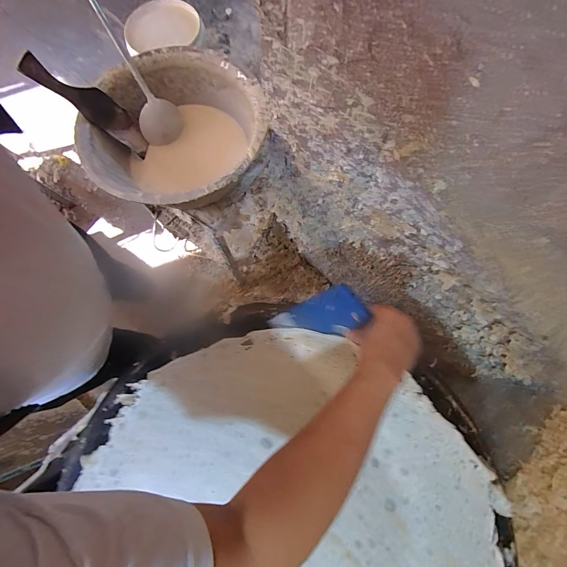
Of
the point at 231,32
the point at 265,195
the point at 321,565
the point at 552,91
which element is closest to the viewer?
the point at 552,91

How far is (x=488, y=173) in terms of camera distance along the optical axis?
0.366 m

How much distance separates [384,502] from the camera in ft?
1.363

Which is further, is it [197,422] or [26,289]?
[197,422]

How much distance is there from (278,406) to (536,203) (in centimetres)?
42.0

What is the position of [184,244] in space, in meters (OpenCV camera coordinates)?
(-0.426, -0.168, 1.304)

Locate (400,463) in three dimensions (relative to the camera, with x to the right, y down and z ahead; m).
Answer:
(0.162, 0.249, 0.420)

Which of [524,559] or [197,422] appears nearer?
[197,422]

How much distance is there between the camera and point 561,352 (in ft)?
1.688

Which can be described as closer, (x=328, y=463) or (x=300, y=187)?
(x=328, y=463)

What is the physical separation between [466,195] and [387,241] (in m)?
0.246

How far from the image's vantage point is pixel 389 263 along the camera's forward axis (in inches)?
28.16

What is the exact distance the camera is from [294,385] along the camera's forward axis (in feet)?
1.495

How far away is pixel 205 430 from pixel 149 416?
0.277 feet

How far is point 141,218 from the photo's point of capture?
1357 mm

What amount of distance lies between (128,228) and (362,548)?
4.492ft

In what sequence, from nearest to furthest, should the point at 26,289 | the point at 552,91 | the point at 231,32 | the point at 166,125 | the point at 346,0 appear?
1. the point at 26,289
2. the point at 552,91
3. the point at 346,0
4. the point at 166,125
5. the point at 231,32

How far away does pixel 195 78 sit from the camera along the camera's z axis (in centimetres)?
77.0

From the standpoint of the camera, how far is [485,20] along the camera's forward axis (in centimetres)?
26.2

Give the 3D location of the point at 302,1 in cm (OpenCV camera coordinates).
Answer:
(2.4, -35.1, 37.6)

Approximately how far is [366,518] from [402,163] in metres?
0.508

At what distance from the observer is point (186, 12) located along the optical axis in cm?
115.8

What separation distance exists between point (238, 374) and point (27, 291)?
0.297m
